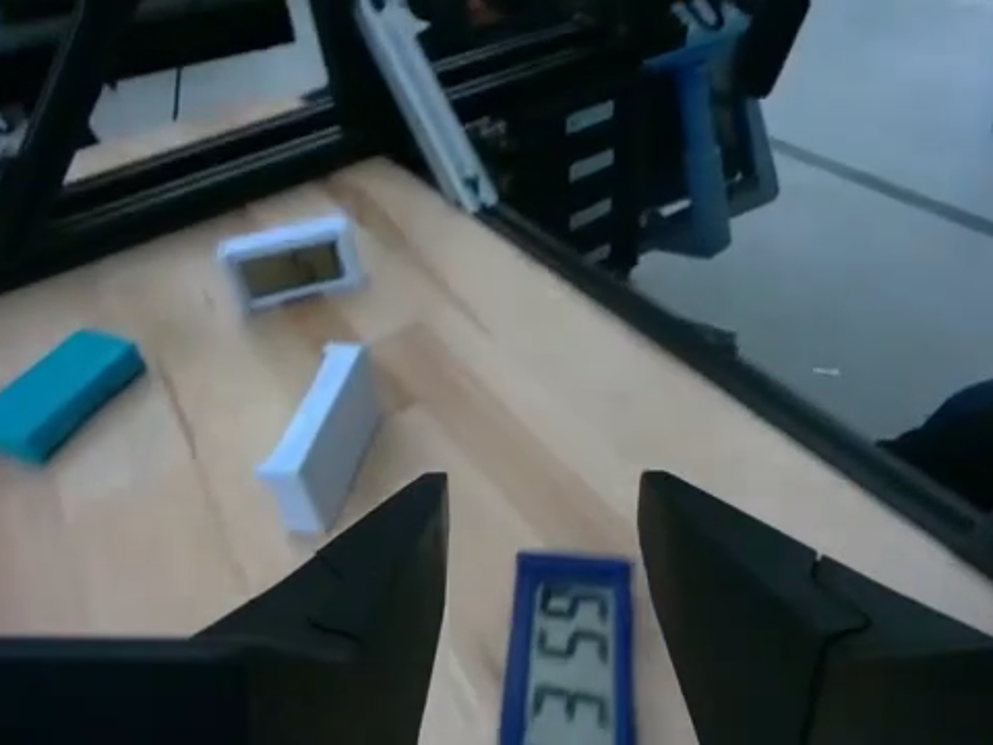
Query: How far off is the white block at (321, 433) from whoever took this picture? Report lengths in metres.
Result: 0.219 m
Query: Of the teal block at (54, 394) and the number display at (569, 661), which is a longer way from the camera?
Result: the teal block
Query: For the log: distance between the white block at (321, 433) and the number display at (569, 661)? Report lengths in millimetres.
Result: 104 mm
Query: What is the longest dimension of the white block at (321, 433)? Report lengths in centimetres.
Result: 6.3 cm
